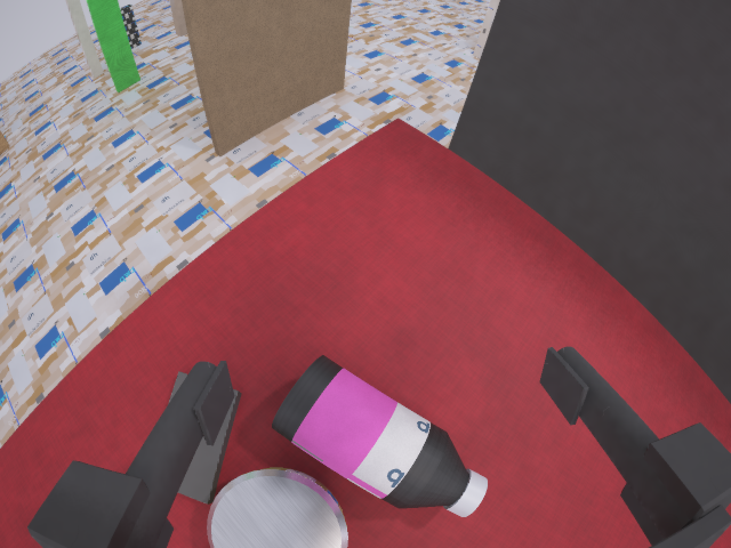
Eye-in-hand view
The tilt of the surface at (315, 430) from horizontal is 32°.
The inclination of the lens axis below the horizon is 61°.
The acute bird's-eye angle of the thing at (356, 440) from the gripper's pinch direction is 34°.
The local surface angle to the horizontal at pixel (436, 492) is 39°.
